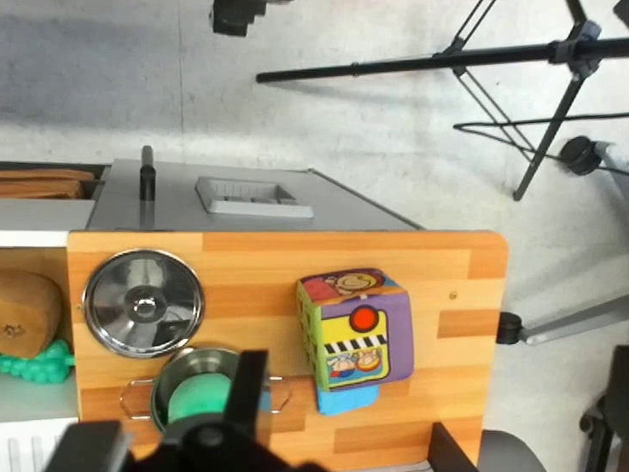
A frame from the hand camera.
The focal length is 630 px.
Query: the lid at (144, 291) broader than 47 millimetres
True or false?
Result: True
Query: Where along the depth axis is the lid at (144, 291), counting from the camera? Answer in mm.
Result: 525 millimetres
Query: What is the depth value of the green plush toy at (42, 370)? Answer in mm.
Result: 593 millimetres
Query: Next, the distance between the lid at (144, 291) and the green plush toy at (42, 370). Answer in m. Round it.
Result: 0.15 metres
